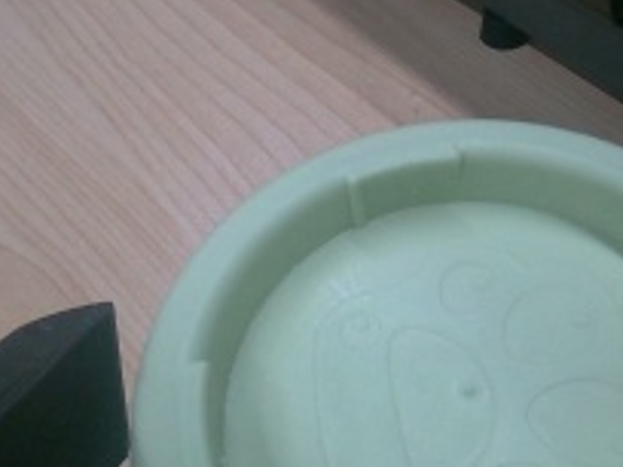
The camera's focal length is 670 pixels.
Q1. Depth of the point at column 294, row 53 from the viewer (inches)?
A1. 9.1

Q2. Assess if the point at column 200, row 126 is at a larger distance from the camera than the point at column 514, row 129. Return a boolean.
A2. true

Q3. Taking depth into account, what's the distance between the point at column 422, row 221 and the point at column 560, row 160 (inches)?
A3. 0.8

Q4. Between the point at column 132, row 358 and the point at column 560, row 160, which is nearer the lens?
A4. point at column 560, row 160

Q5. What's the z-distance of the point at column 422, row 221 from the camera (inches)?
A5. 3.8

Q6. What is the depth value of the point at column 584, row 428 (inches)?
A6. 2.9

